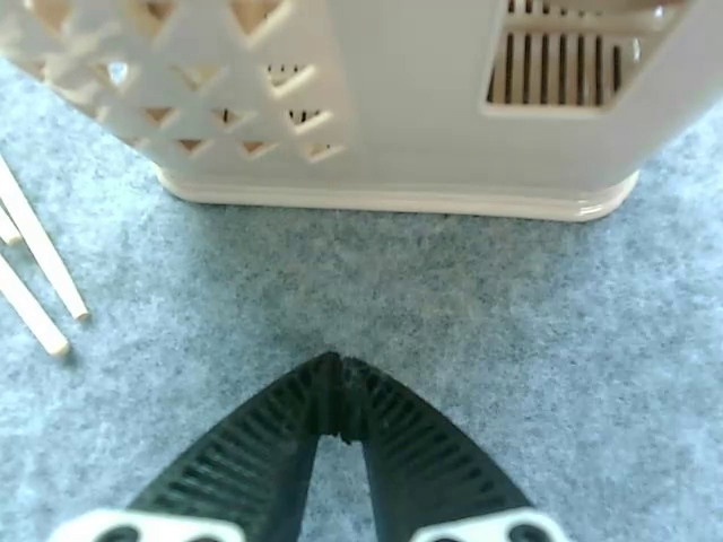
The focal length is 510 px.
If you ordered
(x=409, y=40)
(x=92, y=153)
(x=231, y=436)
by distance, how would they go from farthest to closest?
(x=92, y=153) > (x=231, y=436) > (x=409, y=40)

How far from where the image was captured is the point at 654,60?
7.5 cm

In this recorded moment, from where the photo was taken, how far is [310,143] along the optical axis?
0.378 ft

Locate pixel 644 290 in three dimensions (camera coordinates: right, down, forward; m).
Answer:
(0.074, 0.005, 0.140)

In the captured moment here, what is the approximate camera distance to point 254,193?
0.486 feet

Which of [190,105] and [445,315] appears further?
[445,315]

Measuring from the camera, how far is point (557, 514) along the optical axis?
0.130 m

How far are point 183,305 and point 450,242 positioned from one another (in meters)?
0.080

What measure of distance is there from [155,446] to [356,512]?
5.9 cm

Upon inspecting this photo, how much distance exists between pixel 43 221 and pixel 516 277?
145 mm

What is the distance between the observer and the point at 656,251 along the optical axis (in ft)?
0.465

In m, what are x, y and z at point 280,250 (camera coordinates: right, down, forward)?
(-0.028, -0.006, 0.151)

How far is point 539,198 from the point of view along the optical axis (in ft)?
0.453

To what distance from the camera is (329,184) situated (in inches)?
5.51

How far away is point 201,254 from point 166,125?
0.049m

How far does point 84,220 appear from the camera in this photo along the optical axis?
15.9 cm

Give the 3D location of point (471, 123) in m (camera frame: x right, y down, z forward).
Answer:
(0.019, -0.029, 0.099)

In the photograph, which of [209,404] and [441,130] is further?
[209,404]

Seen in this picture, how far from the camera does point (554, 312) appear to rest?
0.141 meters

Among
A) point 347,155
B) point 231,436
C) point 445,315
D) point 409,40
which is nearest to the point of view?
point 409,40

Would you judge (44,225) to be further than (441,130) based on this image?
Yes
